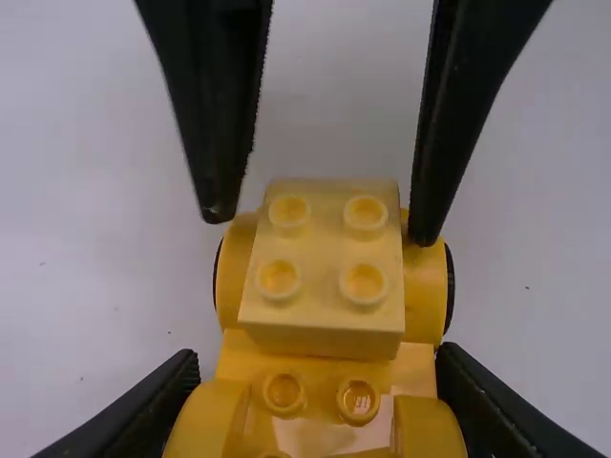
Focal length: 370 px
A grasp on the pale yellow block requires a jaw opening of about 32 millimetres.
